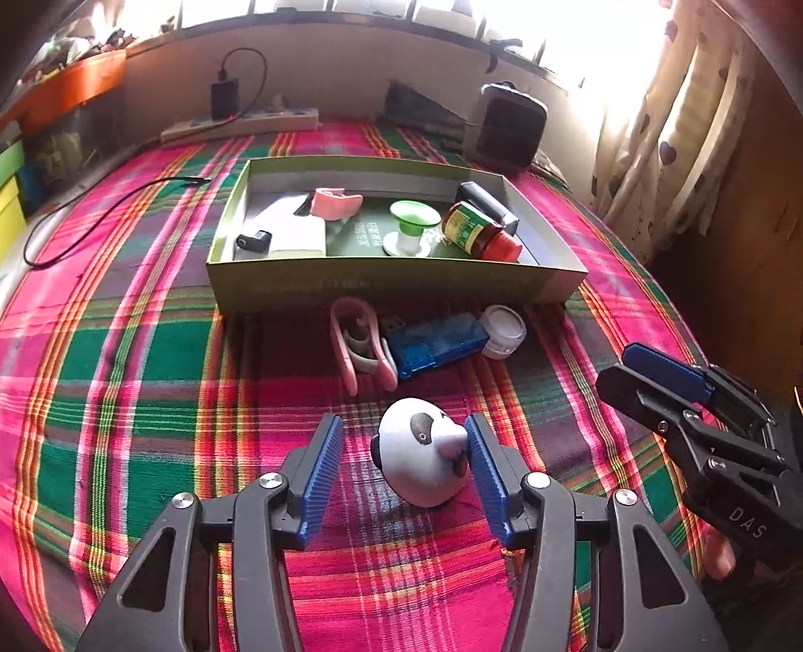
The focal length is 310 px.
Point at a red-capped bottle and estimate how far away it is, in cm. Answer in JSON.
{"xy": [477, 233], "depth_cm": 20.1}
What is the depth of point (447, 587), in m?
0.093
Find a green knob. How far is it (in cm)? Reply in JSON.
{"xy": [409, 226], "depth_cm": 18.7}
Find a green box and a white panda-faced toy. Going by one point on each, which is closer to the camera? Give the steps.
Green box: pixel (392, 281), depth ≈ 15.7 cm
White panda-faced toy: pixel (424, 452), depth ≈ 10.6 cm
Comparison: 10.6 < 15.7
Closer to the camera: white panda-faced toy
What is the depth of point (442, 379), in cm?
15.4
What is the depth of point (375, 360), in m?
0.137
